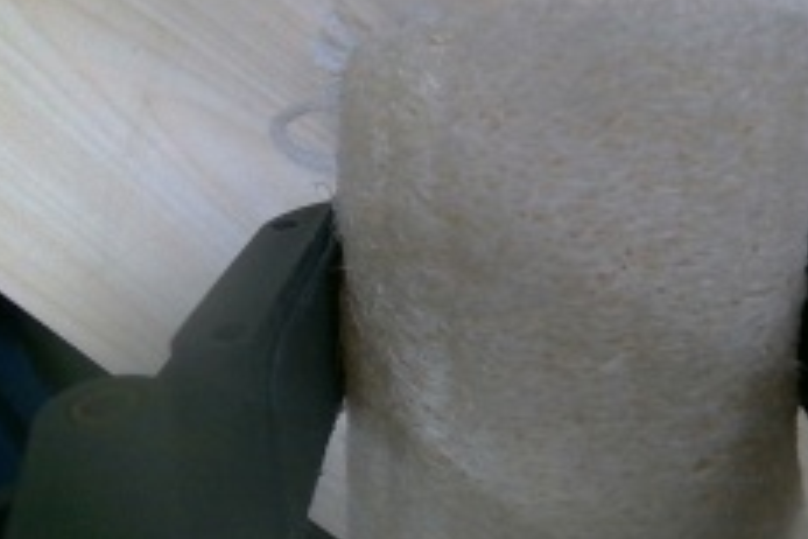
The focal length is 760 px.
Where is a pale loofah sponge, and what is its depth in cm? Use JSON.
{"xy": [575, 141], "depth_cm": 7.6}
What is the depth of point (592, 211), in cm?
7.7
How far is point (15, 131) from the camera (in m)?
0.183
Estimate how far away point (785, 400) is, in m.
0.086
